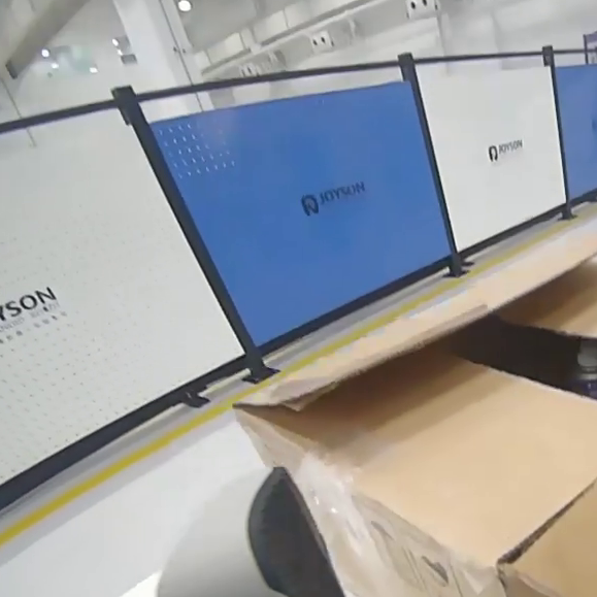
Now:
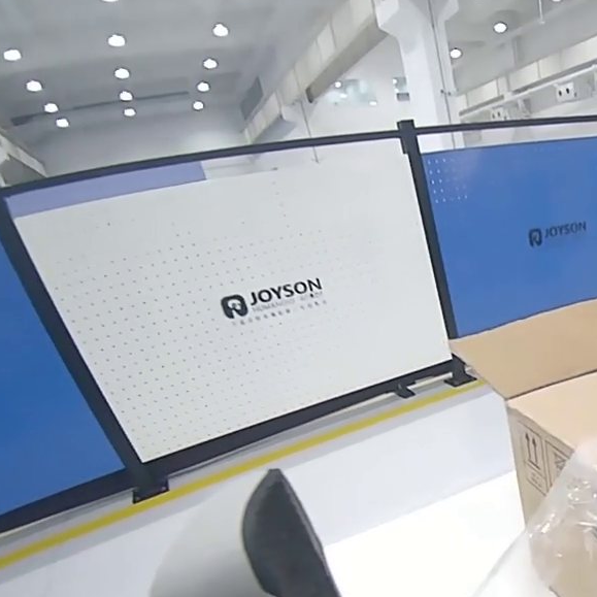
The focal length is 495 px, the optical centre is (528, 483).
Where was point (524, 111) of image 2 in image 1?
[278, 65]
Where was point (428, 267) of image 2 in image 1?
[187, 253]
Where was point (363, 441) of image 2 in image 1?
[163, 466]
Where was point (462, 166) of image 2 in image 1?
[213, 131]
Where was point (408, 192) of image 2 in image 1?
[144, 169]
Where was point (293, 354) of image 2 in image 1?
[43, 382]
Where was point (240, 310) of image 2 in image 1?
out of view
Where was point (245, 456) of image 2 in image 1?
[15, 516]
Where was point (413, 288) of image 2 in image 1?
[181, 280]
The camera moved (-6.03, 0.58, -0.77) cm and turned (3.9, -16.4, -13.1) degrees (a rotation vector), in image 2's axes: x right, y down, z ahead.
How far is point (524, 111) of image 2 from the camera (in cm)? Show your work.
In image 1: (278, 65)
Lens distortion: too large to triangulate
Depth by eye ≈ 688.7 cm
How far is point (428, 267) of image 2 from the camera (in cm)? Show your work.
In image 1: (187, 253)
Lens distortion: too large to triangulate
Depth by eye ≈ 222.5 cm
